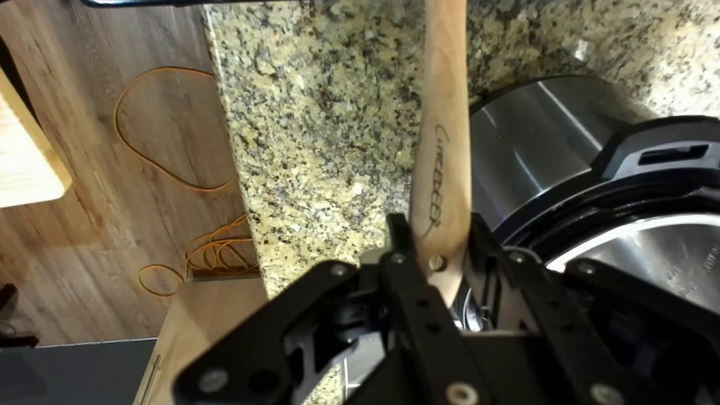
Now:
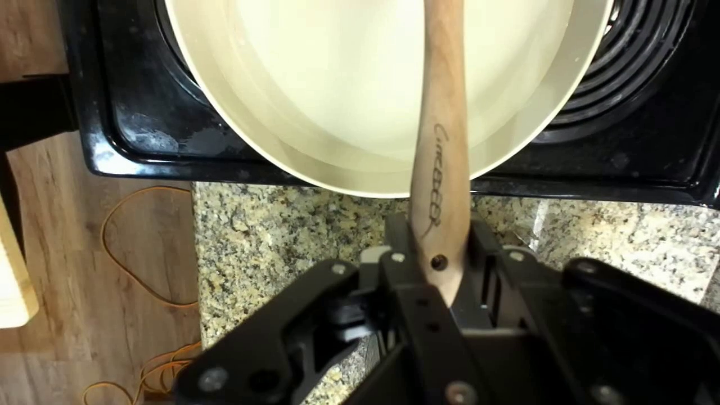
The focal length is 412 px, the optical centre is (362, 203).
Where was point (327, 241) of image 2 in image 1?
[365, 77]
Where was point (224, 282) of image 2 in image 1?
[257, 136]
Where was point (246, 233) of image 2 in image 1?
[274, 76]
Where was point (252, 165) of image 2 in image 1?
out of view
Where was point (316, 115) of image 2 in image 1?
out of view
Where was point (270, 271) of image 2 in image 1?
[305, 120]
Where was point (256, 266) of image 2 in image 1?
[290, 115]
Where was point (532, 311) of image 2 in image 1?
on the gripper
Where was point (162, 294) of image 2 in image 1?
[189, 180]
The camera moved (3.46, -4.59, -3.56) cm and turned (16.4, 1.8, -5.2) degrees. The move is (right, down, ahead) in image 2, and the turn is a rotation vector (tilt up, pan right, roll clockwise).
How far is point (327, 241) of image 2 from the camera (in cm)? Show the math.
Match in image 1: (365, 77)
Lens distortion: small
Without the rotation = (365, 77) rotated by (-16.4, -1.8, 5.2) degrees = (358, 199)
Parallax in y = 199 − 241 = -42 px
Pixels from centre = 199 − 203 = -4 px
Depth = (focal length × move down − pixels from centre × move ahead) ÷ parallax = (412 × (-4.59) − (-4) × (-3.56)) ÷ (-42) = (-1891.08 − 14.24) ÷ (-42) = -1905.32 ÷ (-42) = 45.4 cm
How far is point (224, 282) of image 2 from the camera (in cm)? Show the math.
Match in image 1: (257, 136)
Lens distortion: small
Without the rotation = (257, 136) rotated by (-16.4, -1.8, 5.2) degrees = (245, 245)
Parallax in y = 245 − 282 = -37 px
Pixels from centre = 245 − 203 = 42 px
Depth = (focal length × move down − pixels from centre × move ahead) ÷ parallax = (412 × (-4.59) − 42 × (-3.56)) ÷ (-37) = (-1891.08 − (-149.52)) ÷ (-37) = -1741.56 ÷ (-37) = 47.1 cm
